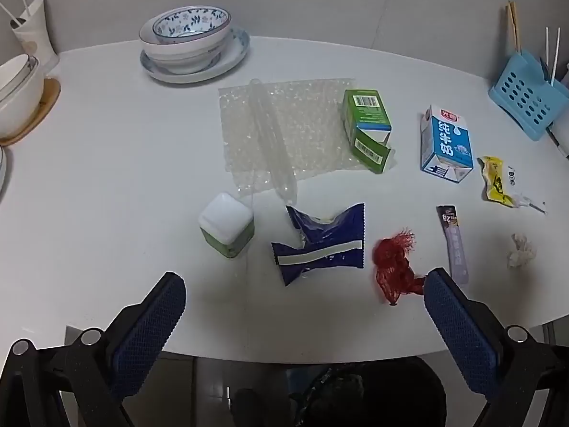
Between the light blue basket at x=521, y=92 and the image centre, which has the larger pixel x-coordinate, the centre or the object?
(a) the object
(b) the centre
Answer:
(a)
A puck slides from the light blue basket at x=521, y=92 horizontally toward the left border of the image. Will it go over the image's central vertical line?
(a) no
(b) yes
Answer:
(b)
